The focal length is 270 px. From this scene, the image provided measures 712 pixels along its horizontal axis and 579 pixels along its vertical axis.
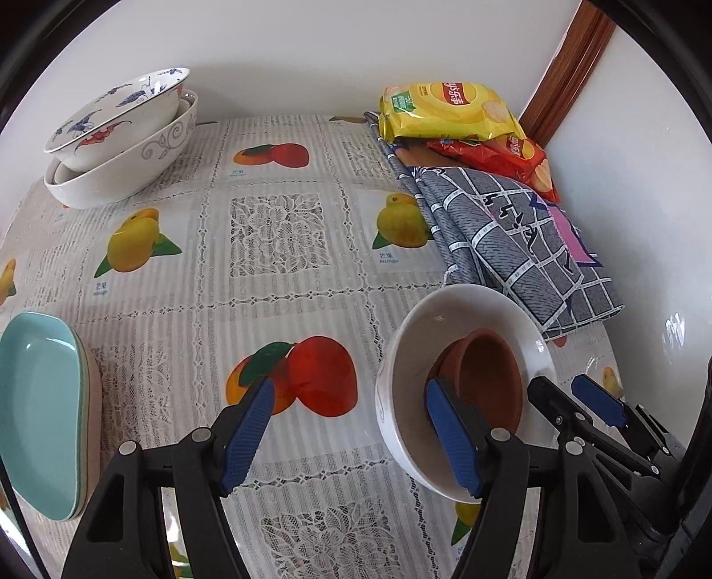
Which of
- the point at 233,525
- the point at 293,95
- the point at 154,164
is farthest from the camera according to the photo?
the point at 293,95

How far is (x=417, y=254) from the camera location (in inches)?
9.20

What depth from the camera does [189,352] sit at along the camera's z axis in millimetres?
156

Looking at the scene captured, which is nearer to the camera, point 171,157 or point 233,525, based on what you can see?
point 233,525

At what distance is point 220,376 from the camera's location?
0.156 m

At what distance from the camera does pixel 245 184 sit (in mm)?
227

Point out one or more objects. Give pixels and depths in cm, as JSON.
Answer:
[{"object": "terracotta saucer", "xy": [487, 379], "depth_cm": 14.3}, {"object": "white bowl", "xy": [403, 379], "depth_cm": 13.3}]

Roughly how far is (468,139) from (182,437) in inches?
16.03

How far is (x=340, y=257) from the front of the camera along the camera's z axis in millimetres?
213

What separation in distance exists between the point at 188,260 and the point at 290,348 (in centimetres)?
10.8

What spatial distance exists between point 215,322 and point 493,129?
0.354 meters

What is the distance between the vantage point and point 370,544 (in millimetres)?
126

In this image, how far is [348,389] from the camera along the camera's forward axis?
17.0 centimetres

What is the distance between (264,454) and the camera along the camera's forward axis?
0.142 metres

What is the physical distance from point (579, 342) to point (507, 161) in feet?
0.819

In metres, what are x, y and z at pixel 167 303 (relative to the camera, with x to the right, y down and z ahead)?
(-0.132, -0.005, 0.166)

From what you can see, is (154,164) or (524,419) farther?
(154,164)

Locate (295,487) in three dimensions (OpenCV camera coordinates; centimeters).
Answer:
(-3.4, 10.5, 13.6)
